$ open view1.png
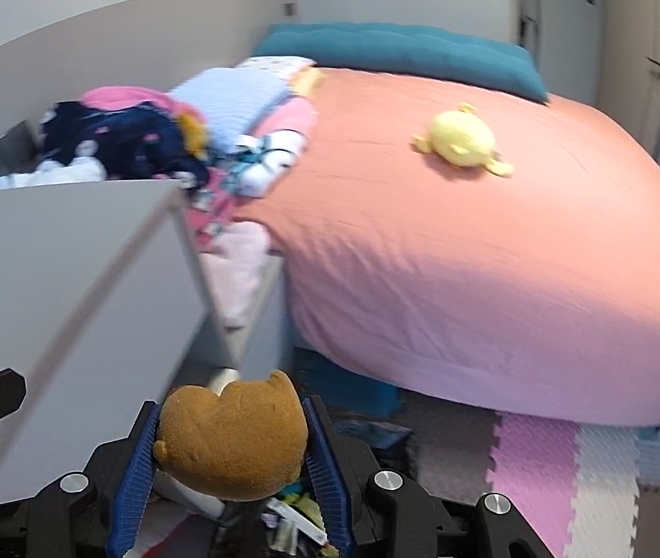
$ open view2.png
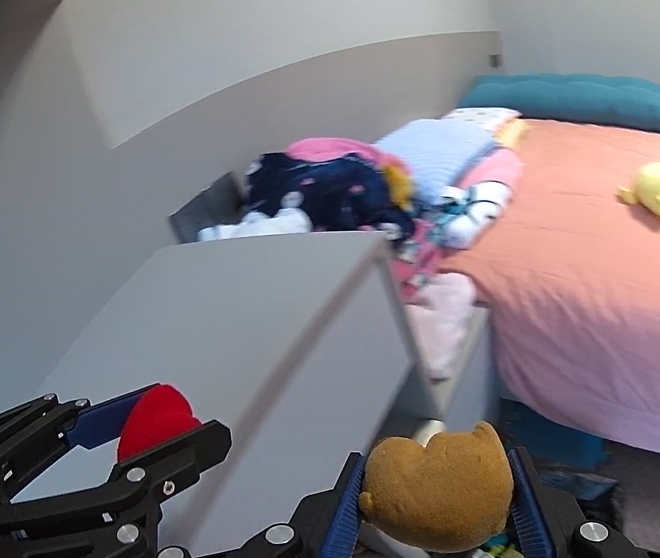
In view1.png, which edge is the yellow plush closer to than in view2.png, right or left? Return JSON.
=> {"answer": "left"}
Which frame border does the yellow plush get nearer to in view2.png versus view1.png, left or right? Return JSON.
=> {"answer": "right"}
